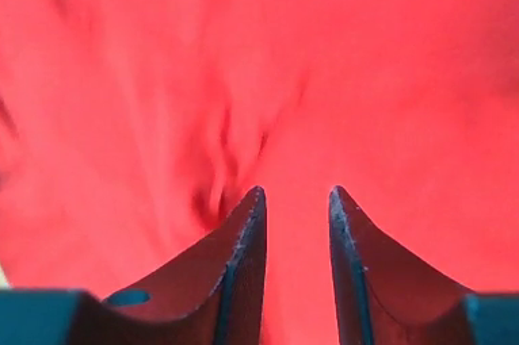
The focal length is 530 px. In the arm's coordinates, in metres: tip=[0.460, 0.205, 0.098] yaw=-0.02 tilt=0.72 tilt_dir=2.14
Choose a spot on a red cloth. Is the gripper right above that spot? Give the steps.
Red cloth: pixel (462, 15)
Spot straight below the gripper: (381, 132)
Gap right in the picture ≈ 0.029 m
Gap up in the picture ≈ 0.048 m
Picture right, in the arm's axes = (cos(yaw), sin(yaw)) = (cos(-0.02), sin(-0.02)) = (1.000, -0.020)
Picture up, in the arm's axes = (-sin(yaw), cos(yaw)) = (0.020, 1.000)
Move = gap right · picture right + gap up · picture up = 0.029 · (1.000, -0.020) + 0.048 · (0.020, 1.000) = (0.030, 0.047) m
Goal = tip + move = (0.460, 0.205) + (0.030, 0.047) = (0.490, 0.252) m
Length of the move = √(0.030² + 0.047²) = 0.056 m
Lined up (within 0.02 m)? 0.056 ≥ 0.02, so no
